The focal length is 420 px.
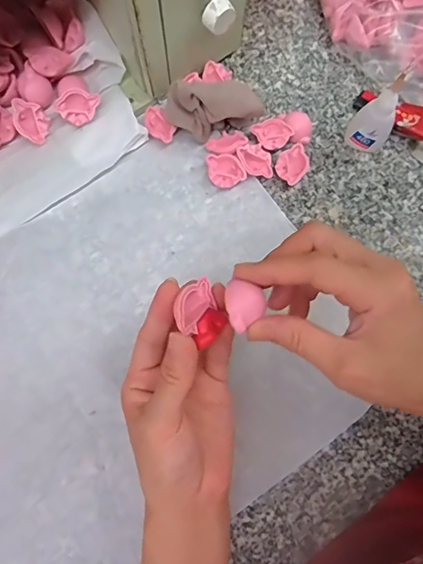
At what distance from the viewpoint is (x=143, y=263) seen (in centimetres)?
36.7

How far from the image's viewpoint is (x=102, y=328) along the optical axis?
0.354 metres

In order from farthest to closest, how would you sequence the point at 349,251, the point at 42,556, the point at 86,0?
1. the point at 86,0
2. the point at 42,556
3. the point at 349,251

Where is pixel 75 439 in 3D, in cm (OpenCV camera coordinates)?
(-10.7, 12.3, 33.2)

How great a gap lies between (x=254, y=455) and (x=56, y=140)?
12.49 inches

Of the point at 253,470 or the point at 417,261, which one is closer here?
the point at 253,470

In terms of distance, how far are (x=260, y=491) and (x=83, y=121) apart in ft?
1.122

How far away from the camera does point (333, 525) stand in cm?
32.5

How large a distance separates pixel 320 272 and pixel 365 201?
204mm

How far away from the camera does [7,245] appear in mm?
366

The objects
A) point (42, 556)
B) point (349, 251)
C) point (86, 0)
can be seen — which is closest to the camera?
point (349, 251)

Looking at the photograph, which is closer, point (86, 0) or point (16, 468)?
point (16, 468)

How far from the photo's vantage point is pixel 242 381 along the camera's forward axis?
0.343m

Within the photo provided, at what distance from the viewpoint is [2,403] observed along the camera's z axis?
33.8 cm

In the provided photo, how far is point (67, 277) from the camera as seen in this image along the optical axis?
1.185ft

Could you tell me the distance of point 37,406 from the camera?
33.6cm

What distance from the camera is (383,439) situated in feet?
1.115

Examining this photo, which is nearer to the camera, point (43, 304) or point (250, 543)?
point (250, 543)

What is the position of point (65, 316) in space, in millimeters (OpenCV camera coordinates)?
(-122, 29, 353)

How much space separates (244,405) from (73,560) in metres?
0.170

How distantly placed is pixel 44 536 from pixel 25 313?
0.560ft

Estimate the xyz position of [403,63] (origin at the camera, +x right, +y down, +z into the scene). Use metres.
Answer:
(0.180, -0.205, 0.396)

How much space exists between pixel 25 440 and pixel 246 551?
7.46 inches
